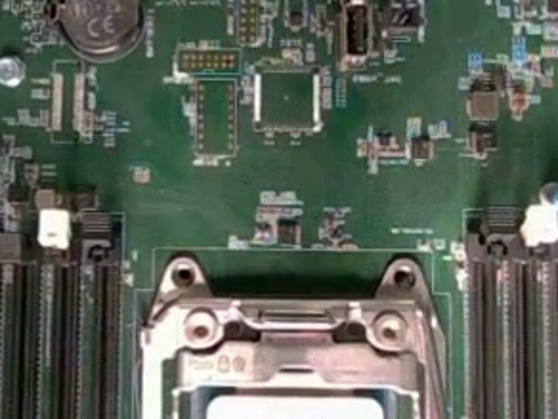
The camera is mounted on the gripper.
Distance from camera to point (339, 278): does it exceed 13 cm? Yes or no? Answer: yes
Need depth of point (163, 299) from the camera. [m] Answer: roughly 0.193 m
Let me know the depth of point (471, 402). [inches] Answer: roughly 7.7 in
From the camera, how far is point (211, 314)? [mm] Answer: roughly 188 mm
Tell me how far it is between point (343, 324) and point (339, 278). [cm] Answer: roughly 1.1 cm
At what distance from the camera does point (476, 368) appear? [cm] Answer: roughly 19.5 cm
